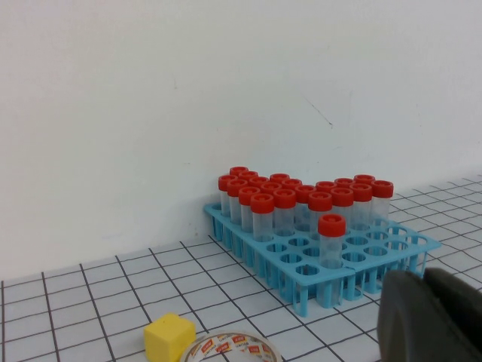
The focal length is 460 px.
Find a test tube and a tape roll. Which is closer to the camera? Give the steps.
Test tube: at (285, 197), depth ≈ 57.1 cm
Tape roll: at (245, 346), depth ≈ 44.8 cm
Compare the depths: 44.8 < 57.1
Closer: tape roll
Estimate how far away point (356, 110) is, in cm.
76.7
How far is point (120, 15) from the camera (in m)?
0.558
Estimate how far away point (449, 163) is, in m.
0.915
